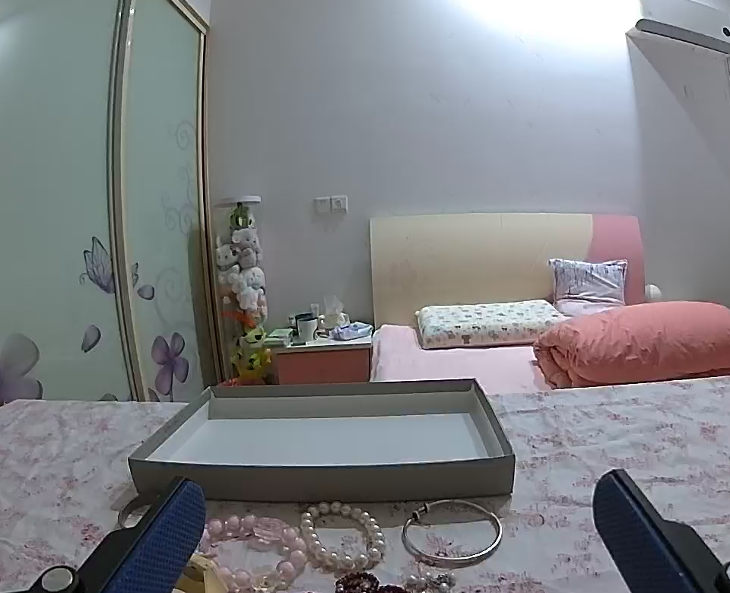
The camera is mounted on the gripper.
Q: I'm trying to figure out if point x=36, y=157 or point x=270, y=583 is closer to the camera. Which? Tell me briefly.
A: Closer: point x=270, y=583
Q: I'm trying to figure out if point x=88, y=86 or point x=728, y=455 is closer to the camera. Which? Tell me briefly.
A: Closer: point x=728, y=455
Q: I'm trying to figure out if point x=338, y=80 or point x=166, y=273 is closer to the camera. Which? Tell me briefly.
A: Closer: point x=166, y=273
